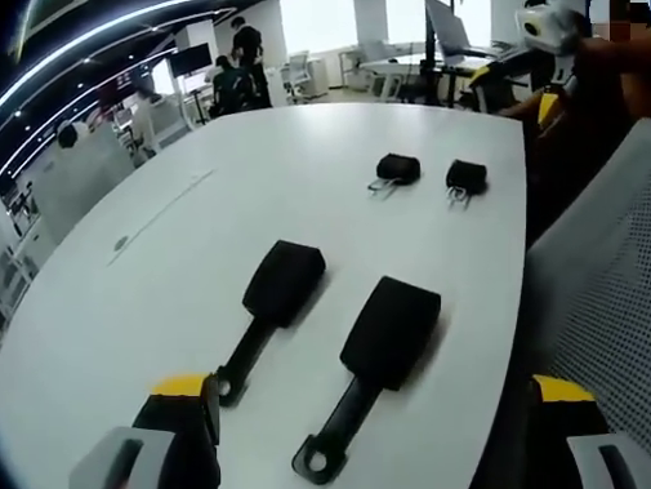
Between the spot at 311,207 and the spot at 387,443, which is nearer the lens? The spot at 387,443.
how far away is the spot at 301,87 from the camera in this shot 374.2 centimetres.
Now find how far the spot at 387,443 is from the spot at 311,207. 27.3 centimetres.
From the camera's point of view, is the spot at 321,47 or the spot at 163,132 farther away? The spot at 321,47.
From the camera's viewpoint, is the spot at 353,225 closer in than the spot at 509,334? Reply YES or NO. NO.
